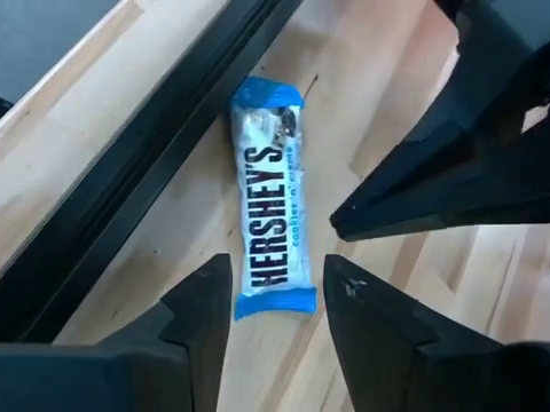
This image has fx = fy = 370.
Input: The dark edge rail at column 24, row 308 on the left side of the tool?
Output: Yes
